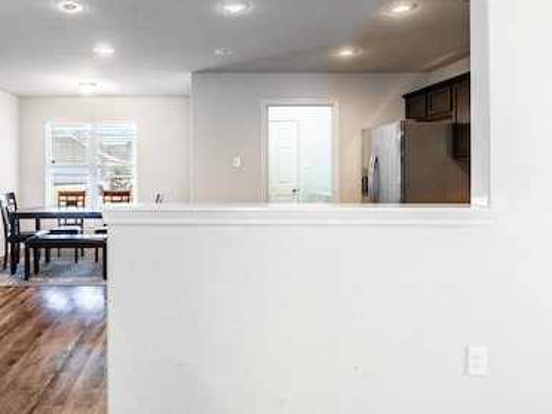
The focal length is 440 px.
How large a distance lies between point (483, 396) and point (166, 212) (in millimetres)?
1456

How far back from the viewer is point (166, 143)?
6664 mm

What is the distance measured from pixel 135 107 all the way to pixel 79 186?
1527mm

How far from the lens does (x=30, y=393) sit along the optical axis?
227 centimetres

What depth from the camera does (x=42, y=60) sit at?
399cm

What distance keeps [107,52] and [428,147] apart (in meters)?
3.06

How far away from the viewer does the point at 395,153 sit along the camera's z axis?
4289 millimetres

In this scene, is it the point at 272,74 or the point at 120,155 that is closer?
the point at 272,74

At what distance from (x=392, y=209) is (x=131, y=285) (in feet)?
3.57

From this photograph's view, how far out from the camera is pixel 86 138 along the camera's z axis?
21.1ft

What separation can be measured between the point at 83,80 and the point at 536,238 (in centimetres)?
489

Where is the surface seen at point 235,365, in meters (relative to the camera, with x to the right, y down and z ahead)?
(-0.18, 0.63, 1.81)

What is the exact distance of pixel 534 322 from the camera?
2.01 m

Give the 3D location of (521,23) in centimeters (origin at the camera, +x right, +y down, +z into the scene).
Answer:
(98, -76, 194)

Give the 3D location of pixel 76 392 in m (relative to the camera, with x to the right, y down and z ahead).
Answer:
(-1.10, 1.01, 2.33)

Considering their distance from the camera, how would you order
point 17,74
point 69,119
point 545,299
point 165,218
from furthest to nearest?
point 69,119 > point 17,74 > point 545,299 > point 165,218

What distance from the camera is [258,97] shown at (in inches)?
204

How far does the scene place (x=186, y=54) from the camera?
13.4 feet

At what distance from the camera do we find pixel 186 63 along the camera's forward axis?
14.5ft

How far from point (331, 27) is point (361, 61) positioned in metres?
1.29

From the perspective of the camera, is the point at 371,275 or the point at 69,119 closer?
the point at 371,275

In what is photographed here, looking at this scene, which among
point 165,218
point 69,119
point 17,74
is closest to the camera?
point 165,218

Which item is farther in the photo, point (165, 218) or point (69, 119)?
point (69, 119)
